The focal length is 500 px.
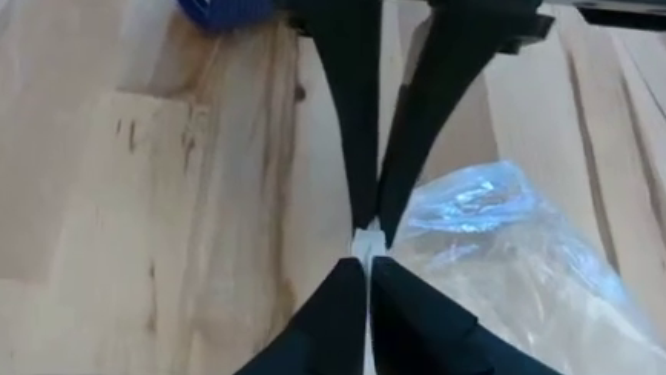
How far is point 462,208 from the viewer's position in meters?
0.21

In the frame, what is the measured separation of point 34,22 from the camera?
0.678 feet

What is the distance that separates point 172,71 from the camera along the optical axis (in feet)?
0.70

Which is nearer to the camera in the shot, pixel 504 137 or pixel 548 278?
pixel 548 278

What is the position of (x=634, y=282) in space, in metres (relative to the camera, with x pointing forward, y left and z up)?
(0.220, -0.130, -0.041)

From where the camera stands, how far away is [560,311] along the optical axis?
0.676ft

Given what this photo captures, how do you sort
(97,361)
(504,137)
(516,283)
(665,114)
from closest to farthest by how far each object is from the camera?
1. (97,361)
2. (516,283)
3. (504,137)
4. (665,114)

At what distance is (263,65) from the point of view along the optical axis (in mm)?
227

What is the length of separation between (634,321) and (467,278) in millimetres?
76

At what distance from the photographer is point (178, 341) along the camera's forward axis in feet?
0.54

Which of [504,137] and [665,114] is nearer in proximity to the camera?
[504,137]

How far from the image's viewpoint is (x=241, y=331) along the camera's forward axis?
0.17 m

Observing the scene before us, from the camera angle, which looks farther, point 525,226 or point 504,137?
point 504,137

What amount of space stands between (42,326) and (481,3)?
0.17 meters

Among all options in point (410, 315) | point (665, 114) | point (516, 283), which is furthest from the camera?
point (665, 114)

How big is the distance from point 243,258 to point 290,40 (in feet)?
0.37

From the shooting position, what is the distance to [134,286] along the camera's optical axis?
6.64 inches

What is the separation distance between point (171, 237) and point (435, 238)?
10.4cm

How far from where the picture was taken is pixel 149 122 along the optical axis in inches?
7.83

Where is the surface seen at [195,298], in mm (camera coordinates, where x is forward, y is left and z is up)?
(172, 49, -39)

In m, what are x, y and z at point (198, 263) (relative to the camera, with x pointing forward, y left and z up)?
(0.178, 0.049, -0.028)

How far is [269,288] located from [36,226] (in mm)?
85

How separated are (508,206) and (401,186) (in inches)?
3.47
